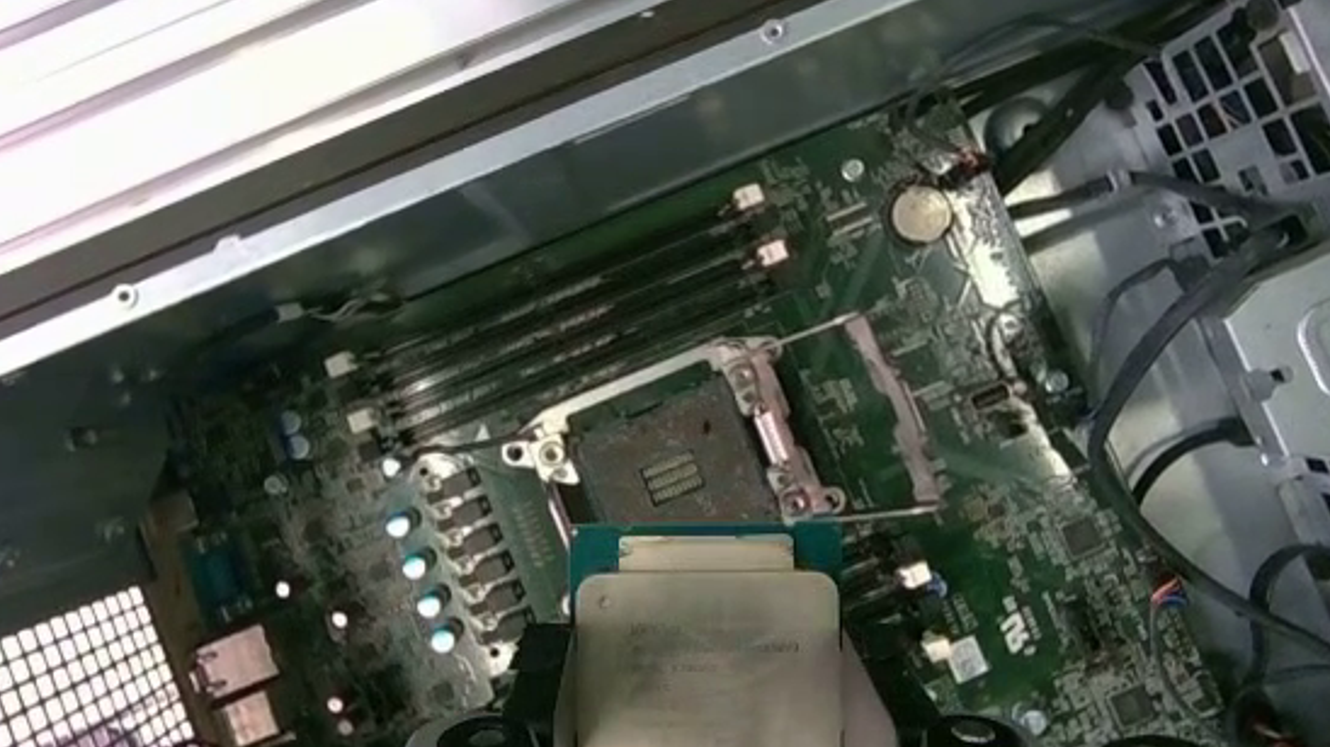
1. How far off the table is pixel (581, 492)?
~1.9 cm
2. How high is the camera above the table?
~35.0 cm
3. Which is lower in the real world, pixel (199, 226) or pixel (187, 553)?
Pixel (187, 553)
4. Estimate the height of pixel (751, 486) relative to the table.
~1.9 cm
